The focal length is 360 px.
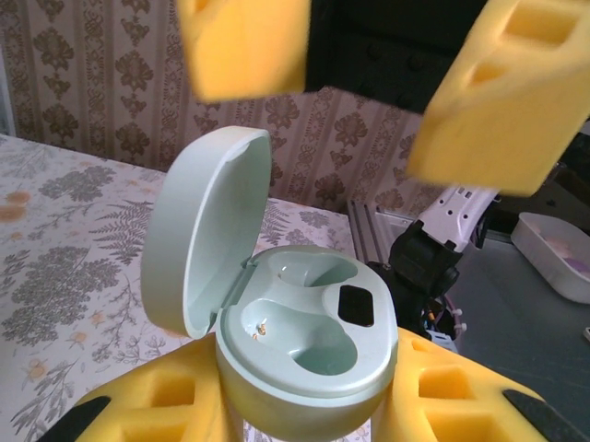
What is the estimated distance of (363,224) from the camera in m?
0.743

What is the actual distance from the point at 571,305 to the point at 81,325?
84.0cm

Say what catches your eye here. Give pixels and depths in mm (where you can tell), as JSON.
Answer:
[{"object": "lid", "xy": [206, 226]}, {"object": "case", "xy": [309, 354], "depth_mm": 76}]

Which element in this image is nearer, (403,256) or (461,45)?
(461,45)

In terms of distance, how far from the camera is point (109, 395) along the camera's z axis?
2.45 inches

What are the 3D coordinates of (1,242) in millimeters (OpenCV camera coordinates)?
(-383, 27, 458)

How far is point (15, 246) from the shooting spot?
459 millimetres

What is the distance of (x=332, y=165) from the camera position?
2.496 feet

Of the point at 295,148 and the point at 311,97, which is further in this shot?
the point at 295,148

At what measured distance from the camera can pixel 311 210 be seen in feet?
2.407

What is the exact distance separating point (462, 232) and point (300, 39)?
1.265 feet

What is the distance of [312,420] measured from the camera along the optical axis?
0.208 ft

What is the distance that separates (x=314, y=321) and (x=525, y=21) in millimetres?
72

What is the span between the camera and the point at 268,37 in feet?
0.330

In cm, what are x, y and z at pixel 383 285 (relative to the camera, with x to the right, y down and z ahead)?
(2.2, 1.7, 9.2)

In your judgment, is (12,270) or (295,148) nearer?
(12,270)

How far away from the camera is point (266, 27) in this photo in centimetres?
9.8
